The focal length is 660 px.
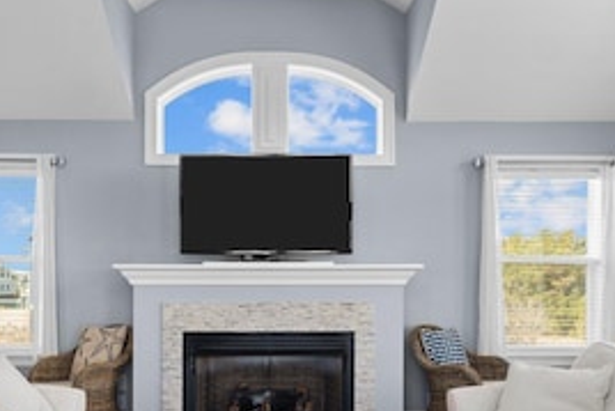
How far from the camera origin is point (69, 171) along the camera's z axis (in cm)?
513

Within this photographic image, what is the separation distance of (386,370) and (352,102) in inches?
85.0

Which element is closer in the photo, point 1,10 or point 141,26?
point 1,10

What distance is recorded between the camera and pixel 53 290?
4918mm

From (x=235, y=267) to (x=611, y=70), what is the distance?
121 inches

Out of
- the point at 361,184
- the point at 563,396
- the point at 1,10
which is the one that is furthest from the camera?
the point at 361,184

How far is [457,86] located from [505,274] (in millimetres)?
1538

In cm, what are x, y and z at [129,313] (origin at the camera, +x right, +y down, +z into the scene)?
(-140, 86, 505)

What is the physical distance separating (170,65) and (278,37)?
87cm

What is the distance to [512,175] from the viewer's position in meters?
5.38

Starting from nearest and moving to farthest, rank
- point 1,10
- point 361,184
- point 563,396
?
point 563,396, point 1,10, point 361,184

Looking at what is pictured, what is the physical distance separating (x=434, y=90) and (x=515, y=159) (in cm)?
84

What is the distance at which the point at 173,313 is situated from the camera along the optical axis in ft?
15.1

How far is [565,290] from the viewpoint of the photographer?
5.39 meters

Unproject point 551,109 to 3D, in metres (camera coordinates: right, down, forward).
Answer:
(1.87, -0.71, 5.34)

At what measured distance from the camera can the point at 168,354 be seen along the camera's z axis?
14.9ft

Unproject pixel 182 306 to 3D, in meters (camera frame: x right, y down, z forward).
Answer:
(-0.90, 0.73, 4.61)

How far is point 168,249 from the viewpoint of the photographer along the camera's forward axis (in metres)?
5.11

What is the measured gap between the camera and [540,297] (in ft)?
17.6

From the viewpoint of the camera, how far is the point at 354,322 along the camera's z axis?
466 cm

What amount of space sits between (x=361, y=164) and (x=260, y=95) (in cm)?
96

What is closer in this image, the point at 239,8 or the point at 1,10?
the point at 1,10
